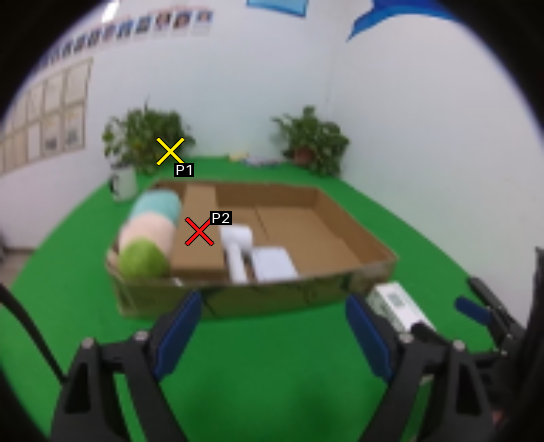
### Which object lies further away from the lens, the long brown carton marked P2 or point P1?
point P1

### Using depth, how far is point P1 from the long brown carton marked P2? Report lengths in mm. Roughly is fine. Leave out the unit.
869

